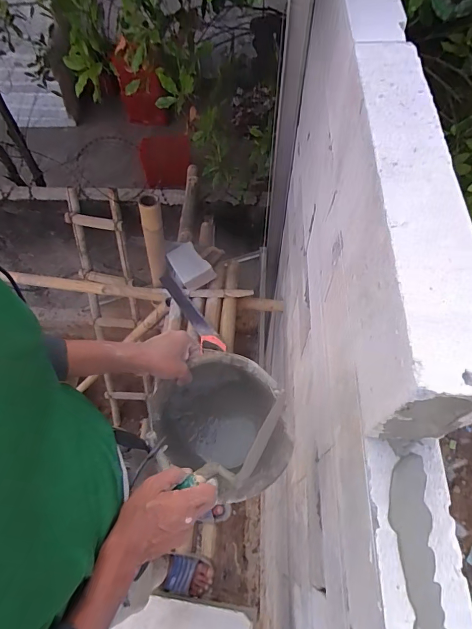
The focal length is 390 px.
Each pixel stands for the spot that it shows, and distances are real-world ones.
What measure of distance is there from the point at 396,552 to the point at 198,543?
40.76 inches

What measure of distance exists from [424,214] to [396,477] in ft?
1.105

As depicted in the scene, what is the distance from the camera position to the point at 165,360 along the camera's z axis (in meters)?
0.605

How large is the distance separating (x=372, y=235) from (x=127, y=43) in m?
1.231

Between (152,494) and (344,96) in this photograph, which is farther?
(344,96)

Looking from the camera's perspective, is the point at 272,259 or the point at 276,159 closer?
the point at 276,159

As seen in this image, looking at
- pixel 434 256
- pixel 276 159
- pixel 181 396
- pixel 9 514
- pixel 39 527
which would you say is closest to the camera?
pixel 9 514

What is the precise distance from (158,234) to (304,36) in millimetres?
916

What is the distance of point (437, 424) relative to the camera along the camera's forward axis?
42.0cm

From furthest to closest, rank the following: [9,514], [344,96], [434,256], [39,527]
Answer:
[344,96]
[434,256]
[39,527]
[9,514]

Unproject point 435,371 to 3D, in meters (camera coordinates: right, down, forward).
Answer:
(0.189, 0.054, 0.367)

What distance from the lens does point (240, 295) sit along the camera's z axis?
1843 mm

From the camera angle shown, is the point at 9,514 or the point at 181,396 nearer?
the point at 9,514

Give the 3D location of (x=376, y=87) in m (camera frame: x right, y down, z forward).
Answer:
(0.206, -0.334, 0.569)

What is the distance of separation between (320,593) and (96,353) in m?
0.746

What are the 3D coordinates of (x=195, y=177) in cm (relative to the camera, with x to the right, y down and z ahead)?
(-23.3, -79.6, 225.3)

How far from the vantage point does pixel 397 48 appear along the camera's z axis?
623 mm

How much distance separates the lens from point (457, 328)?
1.272 ft

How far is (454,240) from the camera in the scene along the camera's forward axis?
1.434ft

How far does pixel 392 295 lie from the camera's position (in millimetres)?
431

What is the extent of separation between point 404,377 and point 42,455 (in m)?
0.360

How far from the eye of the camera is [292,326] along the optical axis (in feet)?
5.113

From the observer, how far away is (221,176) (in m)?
1.942
